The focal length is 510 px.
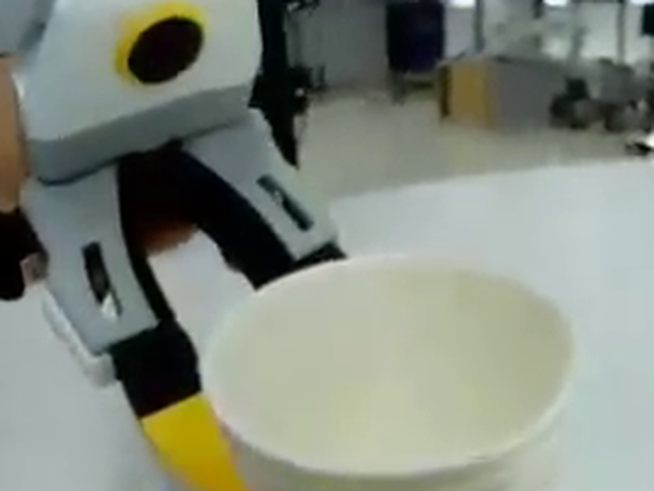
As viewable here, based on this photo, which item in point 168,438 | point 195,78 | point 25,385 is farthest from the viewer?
point 25,385

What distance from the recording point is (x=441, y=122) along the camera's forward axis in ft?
18.383

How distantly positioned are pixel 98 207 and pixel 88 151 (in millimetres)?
18

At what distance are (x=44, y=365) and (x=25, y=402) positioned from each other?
0.045m

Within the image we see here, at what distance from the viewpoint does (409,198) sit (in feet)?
1.914

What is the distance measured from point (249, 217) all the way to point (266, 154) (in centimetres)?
2.6

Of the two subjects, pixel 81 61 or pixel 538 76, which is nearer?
pixel 81 61

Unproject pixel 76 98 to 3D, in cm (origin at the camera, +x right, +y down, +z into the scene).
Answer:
(-7.0, -4.3, 12.8)

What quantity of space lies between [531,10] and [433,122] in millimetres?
1872

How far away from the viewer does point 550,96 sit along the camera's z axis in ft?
16.298

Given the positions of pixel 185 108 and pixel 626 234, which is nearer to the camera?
pixel 185 108

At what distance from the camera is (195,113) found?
161mm

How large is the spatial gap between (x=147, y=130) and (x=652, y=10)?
4.929 metres

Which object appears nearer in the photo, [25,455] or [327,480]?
[327,480]

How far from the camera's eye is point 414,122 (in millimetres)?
5764

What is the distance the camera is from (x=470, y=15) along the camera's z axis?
220.85 inches

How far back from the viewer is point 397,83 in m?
5.974

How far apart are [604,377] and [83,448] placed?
0.970 ft

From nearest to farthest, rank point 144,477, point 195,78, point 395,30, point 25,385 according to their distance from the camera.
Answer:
point 195,78
point 144,477
point 25,385
point 395,30

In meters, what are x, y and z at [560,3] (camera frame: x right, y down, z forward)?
(2.500, -2.923, 5.042)

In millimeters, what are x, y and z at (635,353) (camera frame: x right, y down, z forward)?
(185, 59, 265)

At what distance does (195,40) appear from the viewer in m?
0.137

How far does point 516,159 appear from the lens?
3991 mm
